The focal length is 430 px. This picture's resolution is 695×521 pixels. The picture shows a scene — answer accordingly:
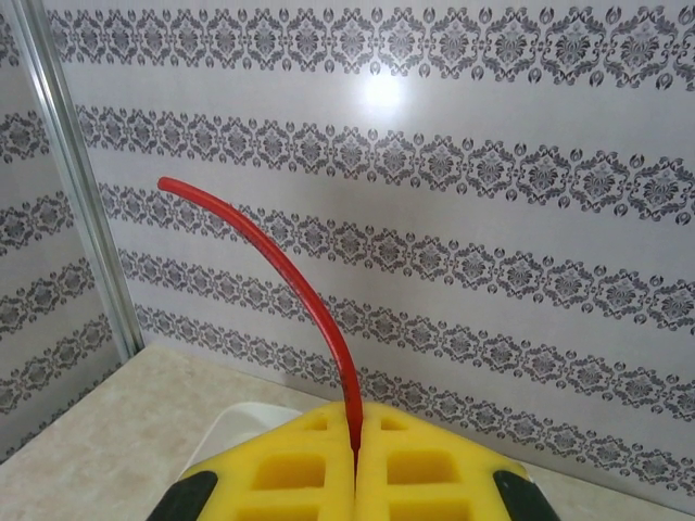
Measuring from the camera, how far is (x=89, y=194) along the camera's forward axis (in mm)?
775

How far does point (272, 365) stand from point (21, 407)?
447 mm

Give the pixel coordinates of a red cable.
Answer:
[294,282]

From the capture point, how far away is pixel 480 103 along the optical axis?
486 mm

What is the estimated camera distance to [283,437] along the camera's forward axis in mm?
74

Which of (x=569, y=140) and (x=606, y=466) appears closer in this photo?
(x=569, y=140)

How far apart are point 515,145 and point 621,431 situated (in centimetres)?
44.1

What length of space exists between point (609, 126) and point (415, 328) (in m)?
0.37

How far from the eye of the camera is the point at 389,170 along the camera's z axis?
0.56 meters

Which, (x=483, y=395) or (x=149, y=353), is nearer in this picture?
(x=483, y=395)

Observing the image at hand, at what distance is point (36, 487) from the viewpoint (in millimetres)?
655

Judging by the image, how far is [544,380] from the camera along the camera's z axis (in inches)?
24.28

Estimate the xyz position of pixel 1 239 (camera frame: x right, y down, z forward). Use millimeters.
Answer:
(-553, -41, 675)

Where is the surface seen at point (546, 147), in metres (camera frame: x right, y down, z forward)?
(0.225, -0.133, 0.480)

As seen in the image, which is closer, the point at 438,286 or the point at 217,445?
the point at 438,286

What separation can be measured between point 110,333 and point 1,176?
1.256ft

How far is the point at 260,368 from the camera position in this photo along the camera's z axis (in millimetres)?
847

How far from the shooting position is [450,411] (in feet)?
2.34
